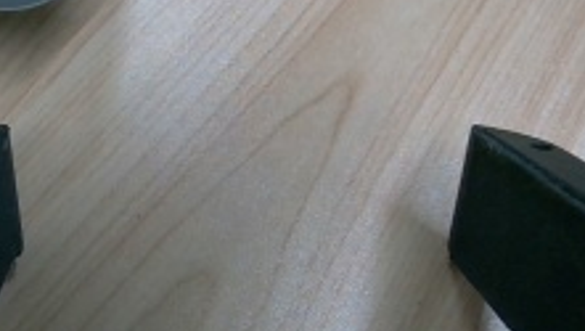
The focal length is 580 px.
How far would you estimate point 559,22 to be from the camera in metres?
0.137

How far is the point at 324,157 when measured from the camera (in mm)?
113

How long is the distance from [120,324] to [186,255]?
0.054 ft

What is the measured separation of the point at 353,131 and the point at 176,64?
3.8 centimetres

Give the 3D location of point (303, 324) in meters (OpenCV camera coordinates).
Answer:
(0.001, 0.027, 0.099)

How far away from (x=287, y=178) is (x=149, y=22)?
4.6 centimetres

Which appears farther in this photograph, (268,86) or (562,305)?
(268,86)

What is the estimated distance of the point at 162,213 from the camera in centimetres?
10.3

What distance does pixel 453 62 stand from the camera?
12.8 centimetres

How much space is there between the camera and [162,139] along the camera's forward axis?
0.360 feet

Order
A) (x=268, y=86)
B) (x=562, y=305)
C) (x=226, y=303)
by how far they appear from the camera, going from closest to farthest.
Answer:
(x=562, y=305) < (x=226, y=303) < (x=268, y=86)

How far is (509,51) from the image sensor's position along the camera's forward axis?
0.131 meters

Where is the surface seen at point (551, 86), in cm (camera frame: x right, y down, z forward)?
(5.2, -1.6, 12.9)

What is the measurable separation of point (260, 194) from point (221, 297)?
0.068 ft

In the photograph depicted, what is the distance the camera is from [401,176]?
114 mm

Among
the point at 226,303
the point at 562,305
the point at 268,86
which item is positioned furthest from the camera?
the point at 268,86

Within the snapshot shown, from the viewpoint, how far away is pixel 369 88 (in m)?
0.122

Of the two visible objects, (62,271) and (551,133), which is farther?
(551,133)

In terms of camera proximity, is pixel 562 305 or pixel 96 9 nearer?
pixel 562 305

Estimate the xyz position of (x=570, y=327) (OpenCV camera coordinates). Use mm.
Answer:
(33, 20, 75)

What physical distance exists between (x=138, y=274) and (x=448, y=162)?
0.206ft

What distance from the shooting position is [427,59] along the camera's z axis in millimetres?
127

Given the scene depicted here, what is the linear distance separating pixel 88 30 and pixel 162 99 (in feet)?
0.078
